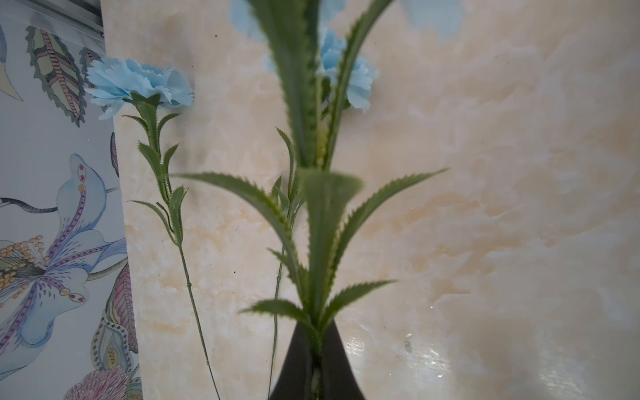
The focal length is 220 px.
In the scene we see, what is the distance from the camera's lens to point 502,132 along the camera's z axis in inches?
5.58

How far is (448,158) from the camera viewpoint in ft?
0.499

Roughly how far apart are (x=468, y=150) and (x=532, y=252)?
0.237 ft

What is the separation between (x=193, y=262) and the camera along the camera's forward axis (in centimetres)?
23.1

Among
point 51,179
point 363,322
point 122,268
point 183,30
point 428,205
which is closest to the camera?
point 428,205

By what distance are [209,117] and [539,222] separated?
0.262 m

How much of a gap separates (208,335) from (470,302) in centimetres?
24.3

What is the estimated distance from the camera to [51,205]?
245 millimetres

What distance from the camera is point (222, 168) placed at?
0.685 feet

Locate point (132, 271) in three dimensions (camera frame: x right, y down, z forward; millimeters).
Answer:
(-215, 84, 261)

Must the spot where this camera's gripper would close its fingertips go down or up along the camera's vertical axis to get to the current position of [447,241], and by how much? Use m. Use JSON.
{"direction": "up", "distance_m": 0.020}

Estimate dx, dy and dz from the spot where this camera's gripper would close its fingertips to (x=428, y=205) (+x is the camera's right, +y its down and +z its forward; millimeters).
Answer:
(78, -44, 63)

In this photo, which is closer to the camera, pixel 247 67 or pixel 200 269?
pixel 247 67

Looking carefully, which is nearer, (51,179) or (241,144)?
(241,144)

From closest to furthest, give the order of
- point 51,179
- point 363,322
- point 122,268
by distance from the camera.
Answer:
point 363,322
point 51,179
point 122,268

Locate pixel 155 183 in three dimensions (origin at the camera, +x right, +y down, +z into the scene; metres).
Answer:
(-0.171, -0.012, 0.237)

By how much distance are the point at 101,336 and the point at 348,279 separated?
33.9 cm

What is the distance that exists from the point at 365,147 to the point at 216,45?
15.7 centimetres

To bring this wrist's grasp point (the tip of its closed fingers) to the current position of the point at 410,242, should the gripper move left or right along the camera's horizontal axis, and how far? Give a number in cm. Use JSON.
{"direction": "right", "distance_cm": 6.8}

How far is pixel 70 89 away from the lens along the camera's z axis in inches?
10.27

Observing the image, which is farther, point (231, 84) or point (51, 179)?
point (51, 179)

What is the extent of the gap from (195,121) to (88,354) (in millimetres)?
307

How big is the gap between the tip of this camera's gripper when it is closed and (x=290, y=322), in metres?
0.125

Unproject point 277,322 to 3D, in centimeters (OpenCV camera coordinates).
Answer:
(-3.7, 11.1, 20.8)

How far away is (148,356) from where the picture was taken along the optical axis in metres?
0.267

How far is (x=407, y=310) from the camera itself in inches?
6.71

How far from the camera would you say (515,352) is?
0.151 meters
